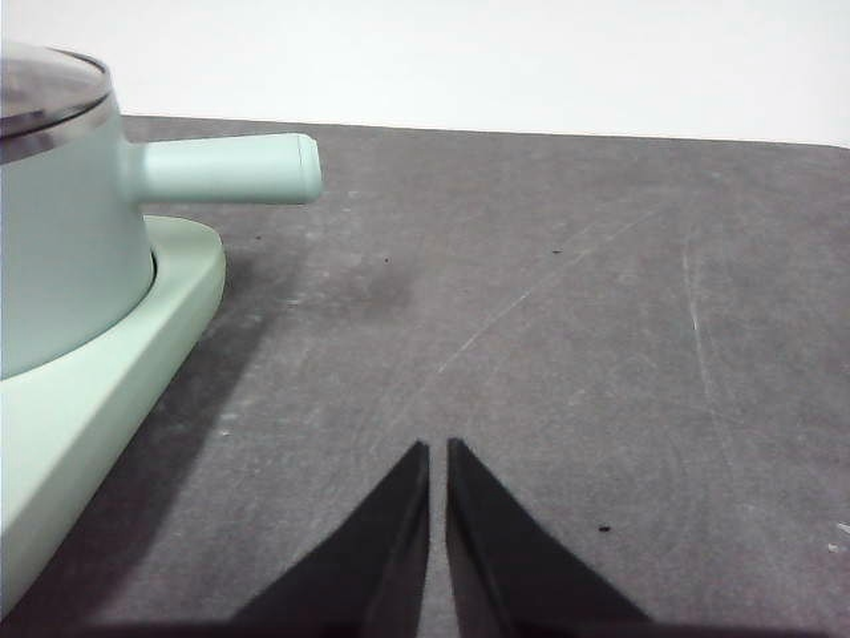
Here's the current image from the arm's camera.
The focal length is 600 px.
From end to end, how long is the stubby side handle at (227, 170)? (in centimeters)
8
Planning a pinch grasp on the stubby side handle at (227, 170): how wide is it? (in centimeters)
3
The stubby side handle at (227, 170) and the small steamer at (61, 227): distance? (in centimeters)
7
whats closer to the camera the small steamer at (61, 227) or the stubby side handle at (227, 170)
small steamer
